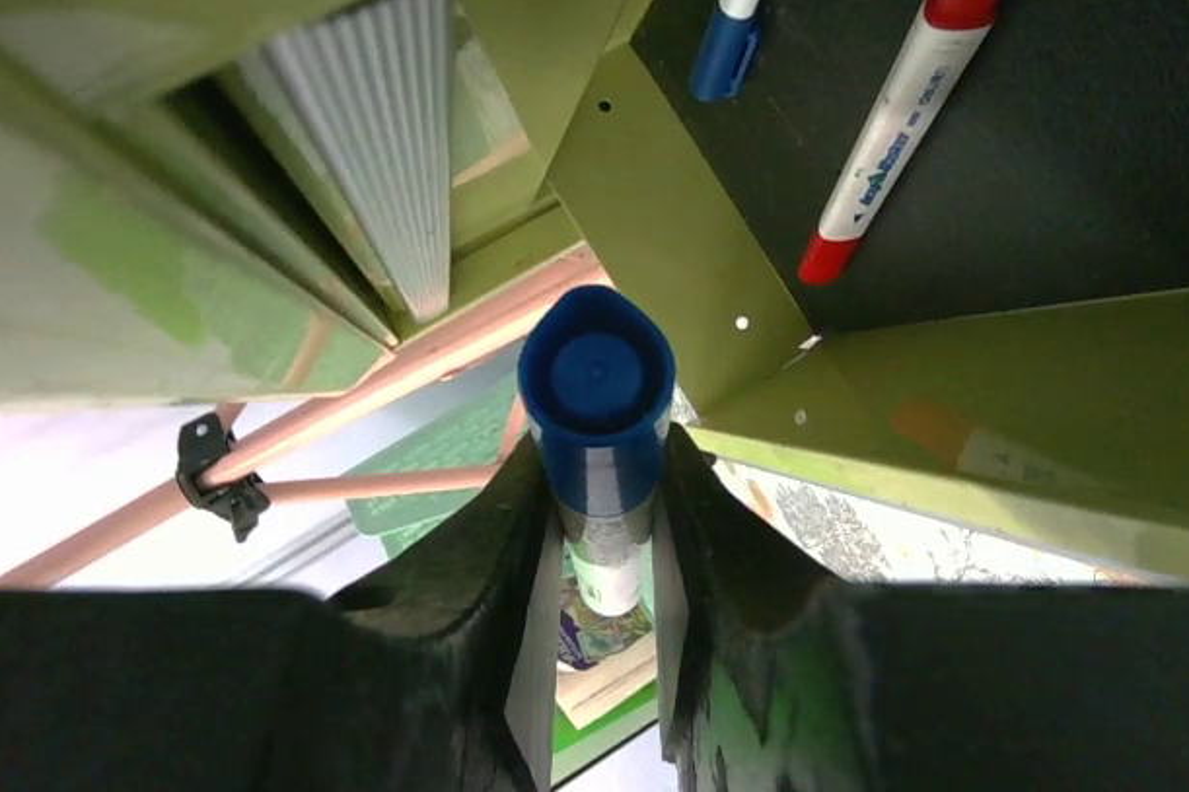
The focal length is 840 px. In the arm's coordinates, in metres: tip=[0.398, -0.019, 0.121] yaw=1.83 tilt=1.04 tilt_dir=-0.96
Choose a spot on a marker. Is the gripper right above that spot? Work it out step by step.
Marker: pixel (958, 12)
Spot straight below the gripper: (1038, 175)
Offset right in the image ~ -0.026 m
Offset up in the image ~ 0.030 m
Image right, in the arm's axes = (cos(yaw), sin(yaw)) = (cos(1.83), sin(1.83)) = (-0.256, 0.967)
Image up, in the arm's axes = (-sin(yaw), cos(yaw)) = (-0.967, -0.256)
Move = offset right * image right + offset up * image up = -0.026 * (-0.256, 0.967) + 0.030 * (-0.967, -0.256) = (-0.022, -0.033) m
Goal = tip + move = (0.398, -0.019) + (-0.022, -0.033) = (0.376, -0.052) m
Length of the move = sqrt((-0.022)**2 + (-0.033)**2) = 0.040 m
Lined up (within 0.02 m)? 0.040 >= 0.02, so no
